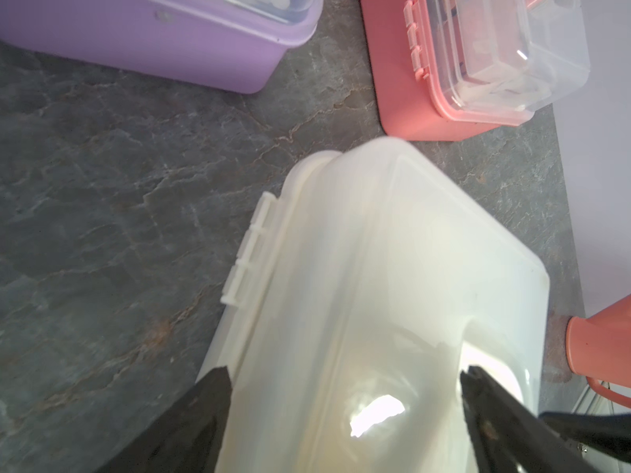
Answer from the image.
purple toolbox visible - 1
d_depth(the surface at (577,315), the surface at (285,87)) - 25.7 cm
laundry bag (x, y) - laundry bag not found
lens-to-surface at (595,81) distance - 44.6 cm
